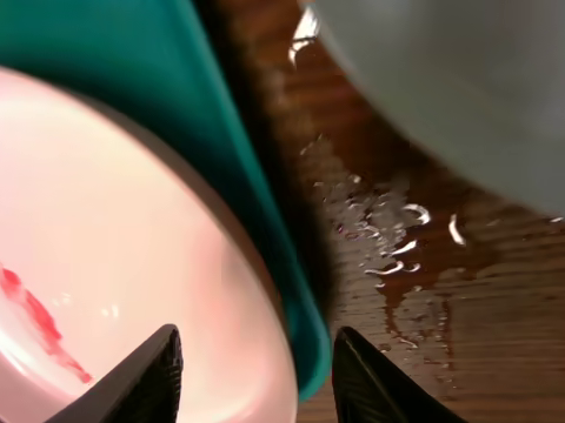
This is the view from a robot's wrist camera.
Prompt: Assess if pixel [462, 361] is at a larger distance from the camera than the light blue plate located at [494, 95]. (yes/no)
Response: yes

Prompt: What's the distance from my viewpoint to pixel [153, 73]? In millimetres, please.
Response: Estimated at 109 mm.

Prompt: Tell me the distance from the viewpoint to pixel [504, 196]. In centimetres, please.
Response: The camera is 10.8 cm from pixel [504, 196].

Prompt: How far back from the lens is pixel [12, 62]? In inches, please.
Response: Pixel [12, 62] sits about 4.6 in away.

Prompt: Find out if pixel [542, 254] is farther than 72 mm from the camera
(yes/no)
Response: yes

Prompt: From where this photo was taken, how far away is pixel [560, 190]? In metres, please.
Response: That's 0.103 m.

